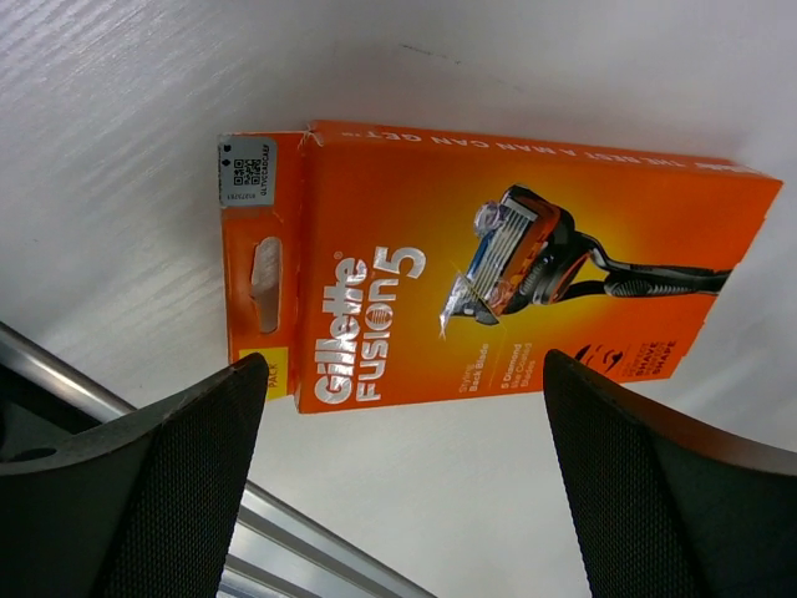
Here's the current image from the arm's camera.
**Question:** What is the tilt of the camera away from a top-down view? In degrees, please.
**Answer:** 37

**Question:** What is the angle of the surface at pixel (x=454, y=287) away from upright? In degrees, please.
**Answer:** 90

